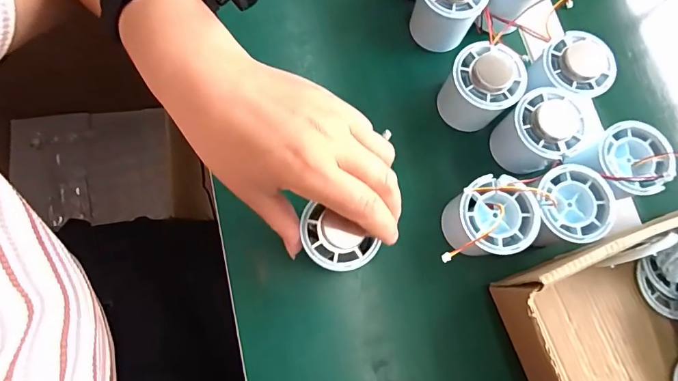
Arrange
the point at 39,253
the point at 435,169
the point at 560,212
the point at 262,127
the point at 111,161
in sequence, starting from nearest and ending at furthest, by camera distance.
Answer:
the point at 262,127, the point at 39,253, the point at 560,212, the point at 435,169, the point at 111,161

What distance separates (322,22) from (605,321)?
0.340m

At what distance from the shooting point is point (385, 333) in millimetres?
300

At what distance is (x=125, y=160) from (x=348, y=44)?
2.811 ft

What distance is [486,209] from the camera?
0.284 meters

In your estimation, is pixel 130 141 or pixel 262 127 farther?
pixel 130 141

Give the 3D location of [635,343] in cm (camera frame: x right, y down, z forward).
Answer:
(22.7, 11.8, 30.4)

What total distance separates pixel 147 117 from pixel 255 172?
97.8 centimetres

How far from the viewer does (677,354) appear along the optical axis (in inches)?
11.97

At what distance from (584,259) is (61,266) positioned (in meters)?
0.326

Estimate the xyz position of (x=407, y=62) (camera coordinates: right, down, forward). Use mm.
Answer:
(62, -117, 361)

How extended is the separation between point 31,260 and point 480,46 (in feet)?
1.088

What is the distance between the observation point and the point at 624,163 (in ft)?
0.976

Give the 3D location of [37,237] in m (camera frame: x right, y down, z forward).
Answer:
(-0.186, 0.029, 0.244)

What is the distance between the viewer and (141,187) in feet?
3.422

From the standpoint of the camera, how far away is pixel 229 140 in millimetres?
216

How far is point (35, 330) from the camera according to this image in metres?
0.216

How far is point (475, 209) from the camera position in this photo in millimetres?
282

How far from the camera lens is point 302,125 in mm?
213

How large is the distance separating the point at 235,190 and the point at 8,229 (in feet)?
0.422

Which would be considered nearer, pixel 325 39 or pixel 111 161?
pixel 325 39

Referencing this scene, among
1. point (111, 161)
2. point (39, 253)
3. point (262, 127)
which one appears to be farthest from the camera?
point (111, 161)

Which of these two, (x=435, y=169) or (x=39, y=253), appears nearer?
(x=39, y=253)
